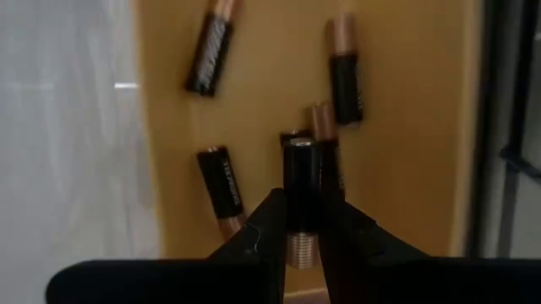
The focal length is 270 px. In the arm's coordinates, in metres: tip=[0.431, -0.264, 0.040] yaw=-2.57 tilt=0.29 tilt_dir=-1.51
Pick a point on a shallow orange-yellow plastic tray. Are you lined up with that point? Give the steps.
Shallow orange-yellow plastic tray: at (406, 127)
Where the gripper would land: (299, 200)
Gap right in the image ≈ 0.046 m
Gap up in the image ≈ 0.029 m
Image right, in the arm's axes = (cos(yaw), sin(yaw)) = (cos(-2.57), sin(-2.57)) = (-0.841, -0.541)
Image up, in the arm's axes = (-sin(yaw), cos(yaw)) = (0.541, -0.841)
Move = gap right × image right + gap up × image up = 0.046 × (-0.841, -0.541) + 0.029 × (0.541, -0.841) = (-0.023, -0.049) m
Target = tip + move = (0.431, -0.264) + (-0.023, -0.049) = (0.408, -0.313) m
Length of the move = √((-0.023)² + (-0.049)²) = 0.054 m
Lined up (within 0.02 m)? 0.054 ≥ 0.02, so no
